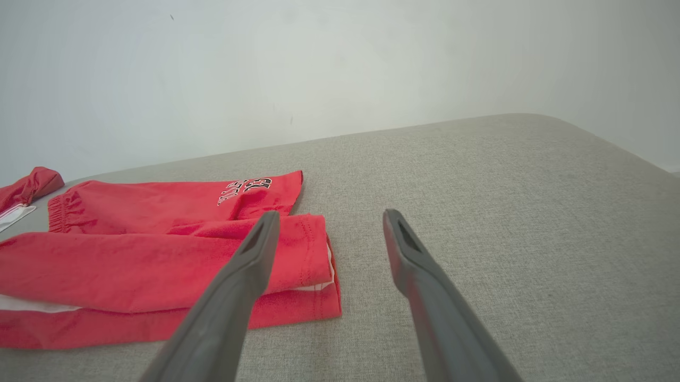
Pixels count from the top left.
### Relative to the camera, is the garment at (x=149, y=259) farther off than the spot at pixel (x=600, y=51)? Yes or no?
no

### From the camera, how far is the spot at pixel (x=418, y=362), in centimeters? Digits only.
15.0

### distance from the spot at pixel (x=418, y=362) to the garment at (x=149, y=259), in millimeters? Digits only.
210

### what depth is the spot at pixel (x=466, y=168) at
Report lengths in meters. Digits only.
0.295

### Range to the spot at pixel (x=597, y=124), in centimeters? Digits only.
58.0

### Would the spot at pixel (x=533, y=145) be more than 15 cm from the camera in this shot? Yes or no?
yes

